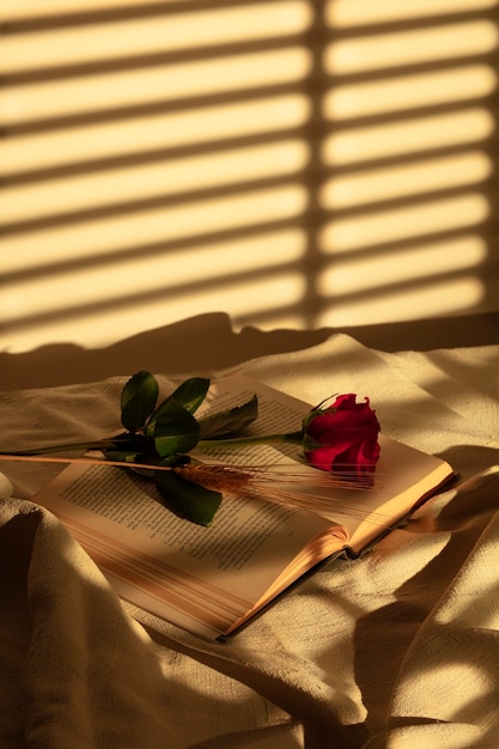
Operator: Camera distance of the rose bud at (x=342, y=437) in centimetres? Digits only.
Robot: 109.8
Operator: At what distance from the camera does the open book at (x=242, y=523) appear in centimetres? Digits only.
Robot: 106.8
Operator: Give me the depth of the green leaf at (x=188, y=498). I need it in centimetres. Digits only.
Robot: 108.2
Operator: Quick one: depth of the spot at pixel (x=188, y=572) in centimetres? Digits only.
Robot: 103.6
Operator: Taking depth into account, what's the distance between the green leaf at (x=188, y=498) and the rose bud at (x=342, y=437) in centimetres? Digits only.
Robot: 11.3
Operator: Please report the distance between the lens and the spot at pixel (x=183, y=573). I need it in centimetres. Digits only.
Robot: 103.6
